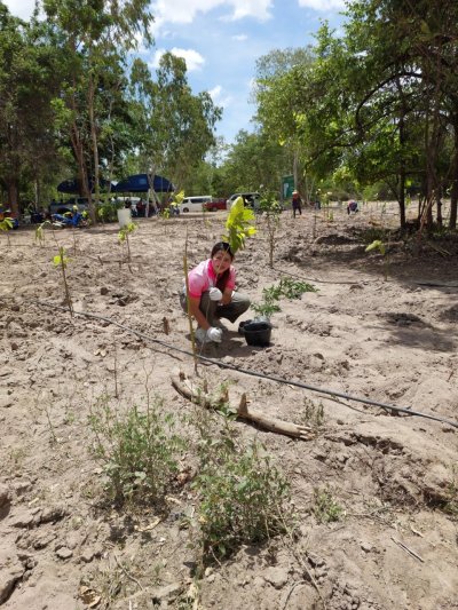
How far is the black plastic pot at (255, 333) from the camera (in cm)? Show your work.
Opposite edges: (238, 332), (271, 332)
Physical span ≈ 29.9 cm
Apparent span = 271 − 238 = 33 px
Focal length ≈ 460 px
Distance = focal length × physical span ÷ apparent span = 460 × 29.9 ÷ 33 = 416.8 cm
